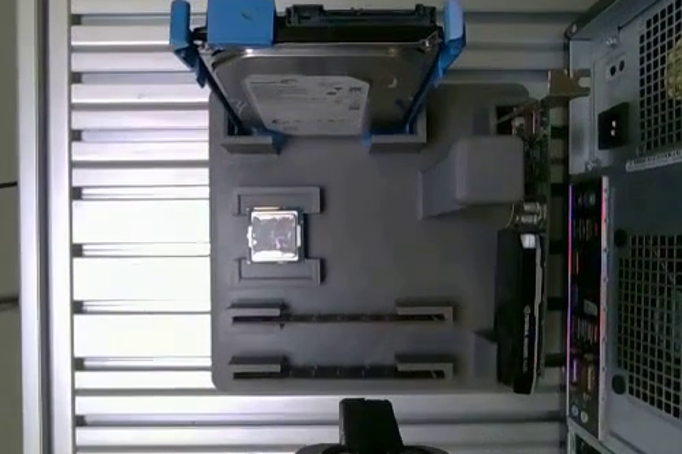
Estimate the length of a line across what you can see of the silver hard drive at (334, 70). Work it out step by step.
Real size: about 11.1 cm
Edges: (191, 67), (443, 74)
Size in the image = sqrt((443 - 191)^2 + (74 - 67)^2) = 252 px
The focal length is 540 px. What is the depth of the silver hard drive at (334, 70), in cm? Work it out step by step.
Distance from the camera = focal length * real size / size in the image = 540 * 11.1 / 252 = 23.8 cm
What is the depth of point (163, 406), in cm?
37.2
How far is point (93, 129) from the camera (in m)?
0.370
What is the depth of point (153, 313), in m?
0.371
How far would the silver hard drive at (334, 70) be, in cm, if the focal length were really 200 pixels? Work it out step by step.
Distance from the camera = focal length * real size / size in the image = 200 * 11.1 / 252 = 8.8 cm
